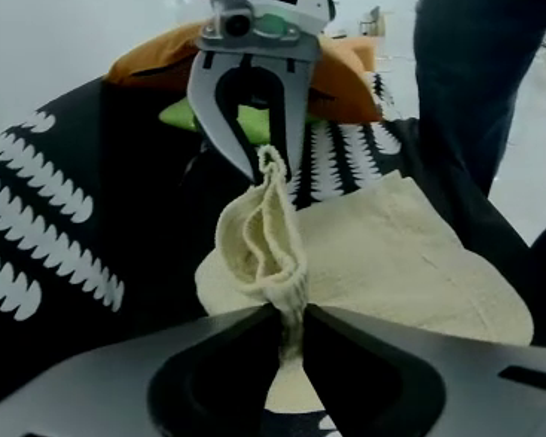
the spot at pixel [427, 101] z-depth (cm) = 30.0
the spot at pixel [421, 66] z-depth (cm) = 27.5
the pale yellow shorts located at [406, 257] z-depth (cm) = 20.5
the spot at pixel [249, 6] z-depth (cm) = 12.2
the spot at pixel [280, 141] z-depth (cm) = 16.4
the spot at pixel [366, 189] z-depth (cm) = 28.2
